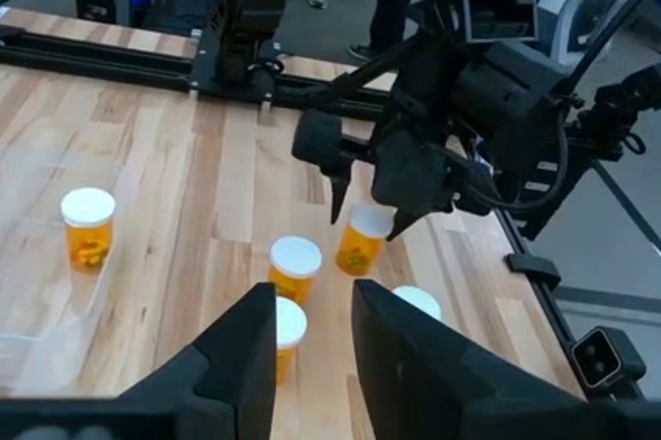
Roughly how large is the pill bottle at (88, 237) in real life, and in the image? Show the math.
True size ~ 7.7 cm
Edge pixels: (88, 188), (88, 269)
Size in the image = 269 - 188 = 81 px
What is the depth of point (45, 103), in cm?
66.3
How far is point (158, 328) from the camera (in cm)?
44.0
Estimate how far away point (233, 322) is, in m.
0.085
